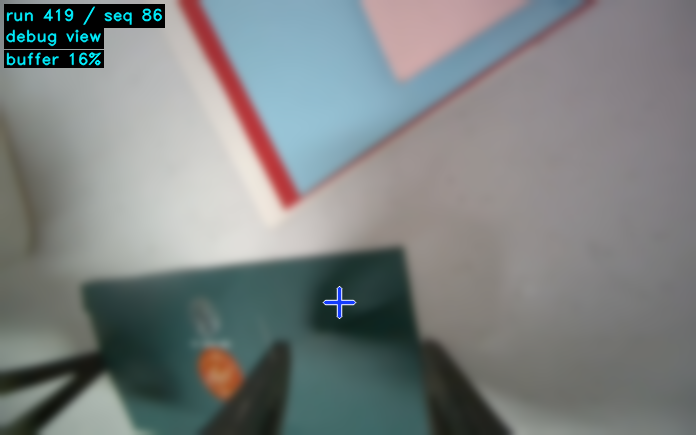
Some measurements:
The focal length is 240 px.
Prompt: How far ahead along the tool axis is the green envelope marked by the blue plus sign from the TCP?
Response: 1.0 centimeters

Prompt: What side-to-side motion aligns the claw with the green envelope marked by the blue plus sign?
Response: 0.5 centimeters left

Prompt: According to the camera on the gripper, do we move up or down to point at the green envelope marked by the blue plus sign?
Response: Up

